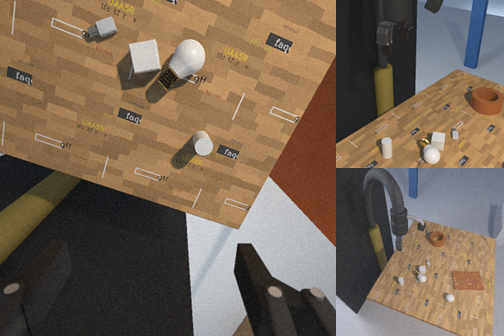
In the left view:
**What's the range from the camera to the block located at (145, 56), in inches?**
About 12.9 inches.

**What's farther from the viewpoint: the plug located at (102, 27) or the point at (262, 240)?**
It's the point at (262, 240).

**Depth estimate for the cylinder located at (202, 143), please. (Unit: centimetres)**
34.8 centimetres, roughly.

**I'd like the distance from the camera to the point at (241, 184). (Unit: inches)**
Maybe 16.8 inches.

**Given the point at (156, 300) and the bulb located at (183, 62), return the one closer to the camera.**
That's the bulb located at (183, 62).

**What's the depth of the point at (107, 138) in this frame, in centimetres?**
That's 40.6 centimetres.

